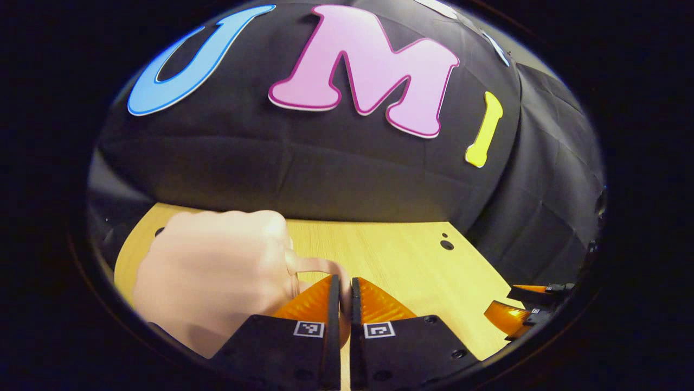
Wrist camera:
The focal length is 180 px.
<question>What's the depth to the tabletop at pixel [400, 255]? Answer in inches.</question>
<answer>18.2 in</answer>
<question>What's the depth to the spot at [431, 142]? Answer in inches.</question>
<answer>15.1 in</answer>
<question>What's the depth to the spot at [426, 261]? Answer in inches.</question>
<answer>18.0 in</answer>
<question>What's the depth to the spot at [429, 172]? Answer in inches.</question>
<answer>17.8 in</answer>
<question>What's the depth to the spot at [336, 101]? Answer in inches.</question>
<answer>10.4 in</answer>
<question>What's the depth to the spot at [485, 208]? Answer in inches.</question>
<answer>27.3 in</answer>
